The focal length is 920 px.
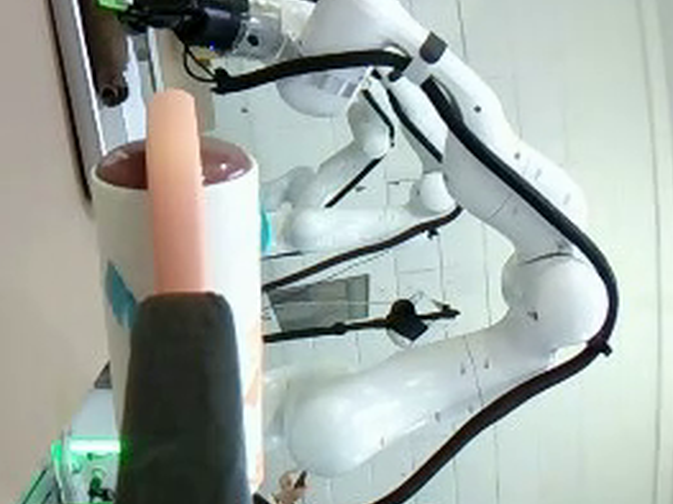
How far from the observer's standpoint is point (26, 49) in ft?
2.424

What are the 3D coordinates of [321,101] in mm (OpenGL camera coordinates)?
(-15, 178, -1084)

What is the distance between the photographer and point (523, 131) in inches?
173.27

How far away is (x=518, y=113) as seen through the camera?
14.394 feet

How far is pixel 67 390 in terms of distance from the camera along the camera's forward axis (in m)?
0.733

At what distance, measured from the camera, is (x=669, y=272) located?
14.643 feet

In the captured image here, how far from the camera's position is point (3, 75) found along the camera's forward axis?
66.8 cm

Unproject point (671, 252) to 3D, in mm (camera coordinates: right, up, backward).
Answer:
(1650, 46, -4376)

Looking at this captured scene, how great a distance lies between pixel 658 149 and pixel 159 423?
454.1 centimetres

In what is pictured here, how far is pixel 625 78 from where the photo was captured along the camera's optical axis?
4.328m

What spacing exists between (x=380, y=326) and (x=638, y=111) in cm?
212.4

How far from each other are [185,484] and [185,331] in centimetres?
3.7

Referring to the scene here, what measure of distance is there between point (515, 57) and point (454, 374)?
138.06 inches

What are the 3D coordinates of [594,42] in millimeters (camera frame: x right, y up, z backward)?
(1256, 1028, -4310)

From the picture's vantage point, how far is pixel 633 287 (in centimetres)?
450.2

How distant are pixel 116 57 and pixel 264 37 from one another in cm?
17.6

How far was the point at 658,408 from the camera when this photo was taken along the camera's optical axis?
461.3 centimetres
